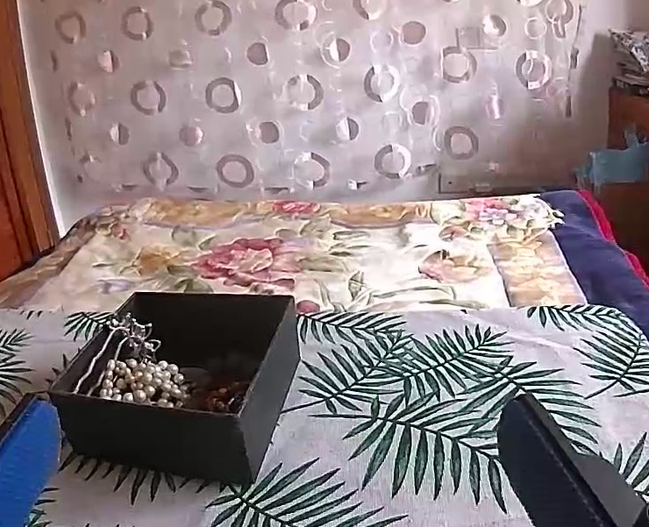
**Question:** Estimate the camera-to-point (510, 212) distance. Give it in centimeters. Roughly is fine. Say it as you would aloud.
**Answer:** One hundred thirty-nine centimetres.

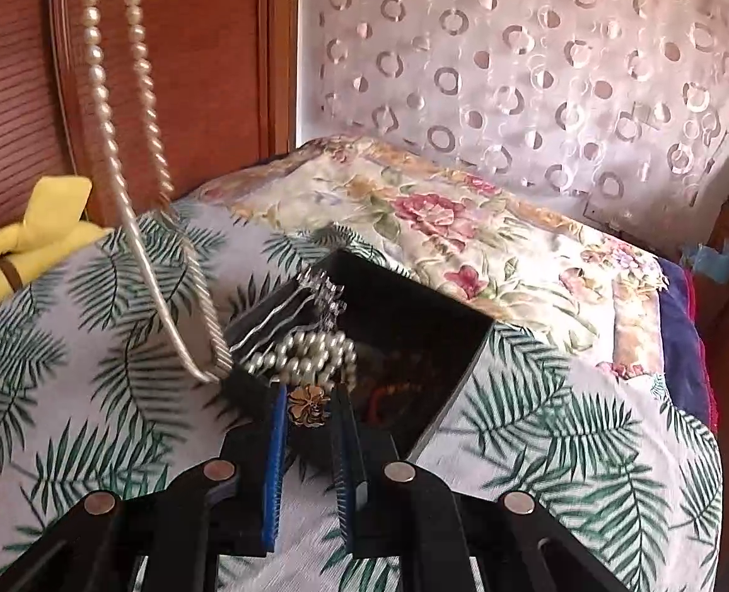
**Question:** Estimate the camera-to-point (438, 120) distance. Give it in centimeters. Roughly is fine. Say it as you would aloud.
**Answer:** One hundred ninety centimetres.

